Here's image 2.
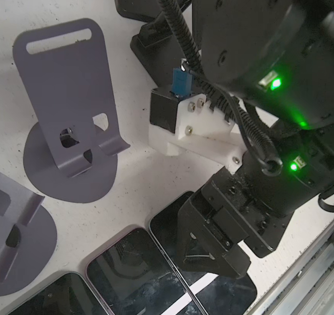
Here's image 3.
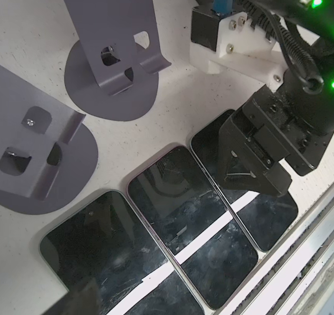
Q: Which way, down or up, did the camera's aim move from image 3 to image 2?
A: up
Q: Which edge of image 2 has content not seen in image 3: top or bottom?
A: top
